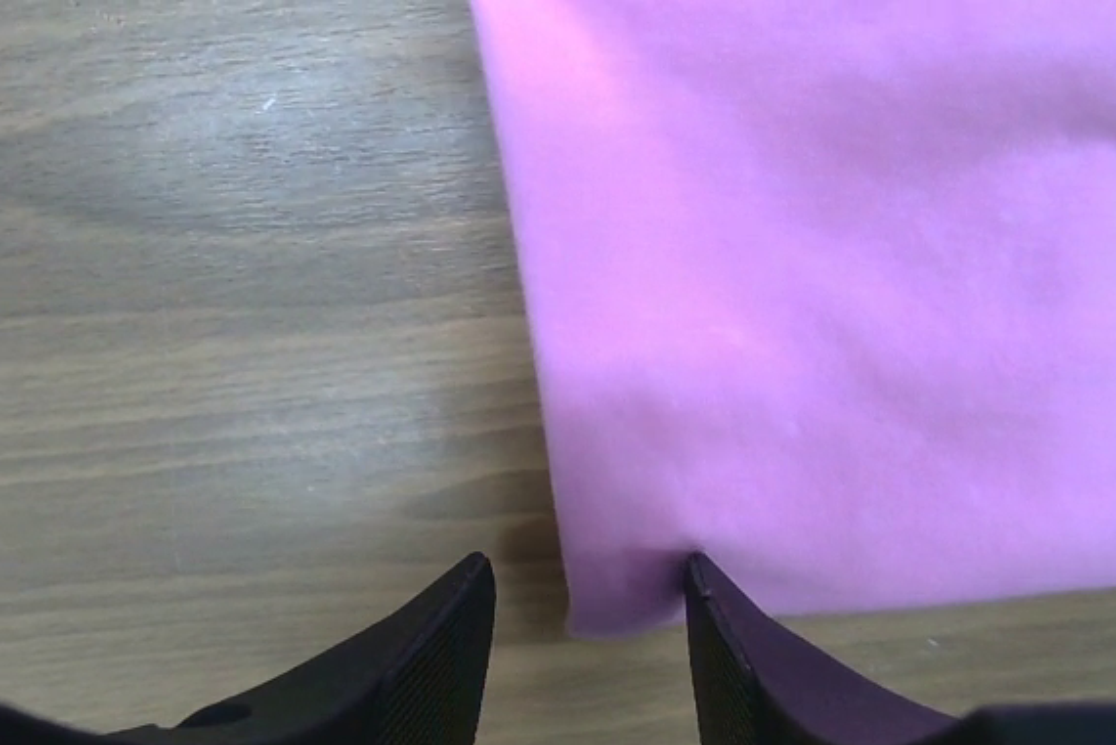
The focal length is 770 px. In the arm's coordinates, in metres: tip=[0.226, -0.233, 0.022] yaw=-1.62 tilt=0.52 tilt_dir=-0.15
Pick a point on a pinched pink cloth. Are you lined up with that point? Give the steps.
Pinched pink cloth: at (878, 268)
Going straight down, the gripper lands at: (583, 555)
Error right in the image ≈ 0.055 m
Error up in the image ≈ 0.057 m
Image right, in the arm's axes = (cos(yaw), sin(yaw)) = (cos(-1.62), sin(-1.62)) = (-0.049, -0.999)
Image up, in the arm's axes = (-sin(yaw), cos(yaw)) = (0.999, -0.049)
Move = error right * image right + error up * image up = 0.055 * (-0.049, -0.999) + 0.057 * (0.999, -0.049) = (0.054, -0.058) m
Goal = tip + move = (0.226, -0.233) + (0.054, -0.058) = (0.280, -0.291) m
Distance to move = sqrt(0.054^2 + (-0.058)^2) = 0.079 m
Lined up (within 0.02 m)? 0.079 >= 0.02, so no
